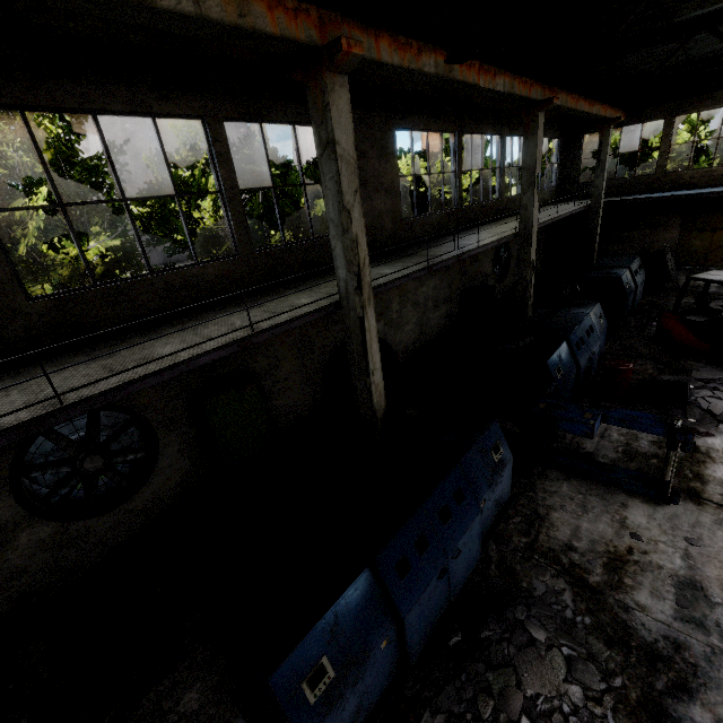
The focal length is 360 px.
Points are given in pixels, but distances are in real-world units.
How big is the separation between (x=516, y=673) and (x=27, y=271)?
13.7 m

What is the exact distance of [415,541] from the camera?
4.77 meters

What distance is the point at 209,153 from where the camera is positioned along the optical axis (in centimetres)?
721

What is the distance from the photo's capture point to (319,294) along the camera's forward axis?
769 cm

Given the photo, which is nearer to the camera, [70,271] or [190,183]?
[70,271]

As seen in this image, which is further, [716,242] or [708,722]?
[716,242]

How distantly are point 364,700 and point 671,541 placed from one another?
5.45m

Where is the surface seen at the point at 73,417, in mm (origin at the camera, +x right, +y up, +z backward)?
(-3433, -668, -4316)

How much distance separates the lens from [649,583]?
5410mm

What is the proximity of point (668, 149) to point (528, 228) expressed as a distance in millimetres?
13745

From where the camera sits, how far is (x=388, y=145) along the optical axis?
10.8 m

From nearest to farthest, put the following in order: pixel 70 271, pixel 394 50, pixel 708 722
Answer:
pixel 708 722
pixel 394 50
pixel 70 271

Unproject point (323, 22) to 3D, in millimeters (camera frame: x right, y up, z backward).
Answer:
(-535, 4802, -5113)

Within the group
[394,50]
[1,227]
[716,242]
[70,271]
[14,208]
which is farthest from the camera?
[716,242]

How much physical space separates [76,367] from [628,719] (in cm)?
835

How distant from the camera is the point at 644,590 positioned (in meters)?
5.33

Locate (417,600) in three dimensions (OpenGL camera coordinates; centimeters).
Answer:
(71, -303, -458)

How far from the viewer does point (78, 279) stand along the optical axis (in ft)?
37.4

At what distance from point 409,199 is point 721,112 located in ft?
195

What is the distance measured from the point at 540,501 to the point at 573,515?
58 cm

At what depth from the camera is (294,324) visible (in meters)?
6.46

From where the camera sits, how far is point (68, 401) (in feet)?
13.9

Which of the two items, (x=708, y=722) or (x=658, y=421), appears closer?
(x=708, y=722)
